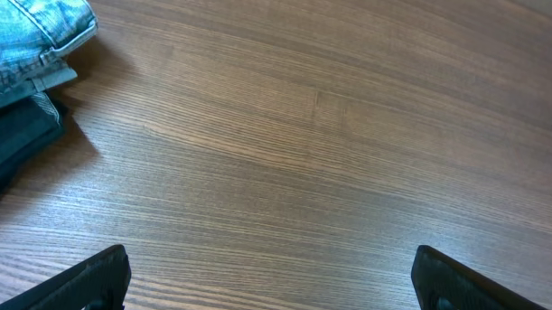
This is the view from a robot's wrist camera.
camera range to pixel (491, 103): 41 cm
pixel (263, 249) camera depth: 27 cm
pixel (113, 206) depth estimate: 25 cm
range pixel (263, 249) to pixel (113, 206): 14 cm
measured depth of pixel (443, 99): 38 cm
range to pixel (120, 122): 27 cm
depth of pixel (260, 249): 27 cm
